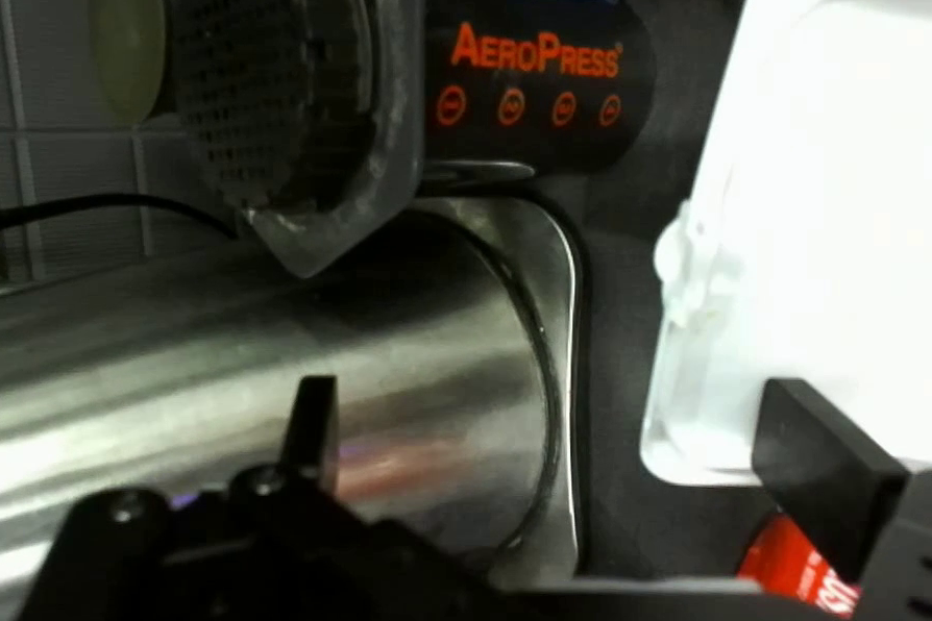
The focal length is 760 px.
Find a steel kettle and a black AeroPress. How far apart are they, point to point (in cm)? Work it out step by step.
Steel kettle: at (187, 394), depth ≈ 22.2 cm
Black AeroPress: at (538, 70), depth ≈ 21.4 cm
Offset across the image ≈ 13.6 cm
Depth offset = 22.2 - 21.4 = 0.8 cm
Total distance = √(offset across the image² + depth offset²) = √(13.6² + 0.8²) = 13.6 cm
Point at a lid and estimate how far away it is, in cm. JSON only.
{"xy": [906, 205], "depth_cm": 14.5}
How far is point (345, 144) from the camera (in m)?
0.179
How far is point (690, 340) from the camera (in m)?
0.155
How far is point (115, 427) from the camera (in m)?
0.211
